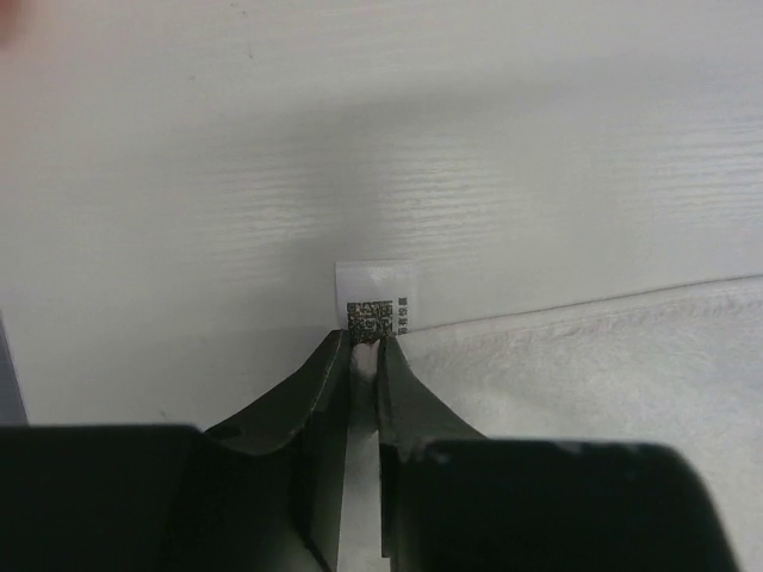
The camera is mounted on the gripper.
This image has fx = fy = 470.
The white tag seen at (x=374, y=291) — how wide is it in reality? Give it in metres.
0.025 m
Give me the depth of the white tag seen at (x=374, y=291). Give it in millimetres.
150 mm
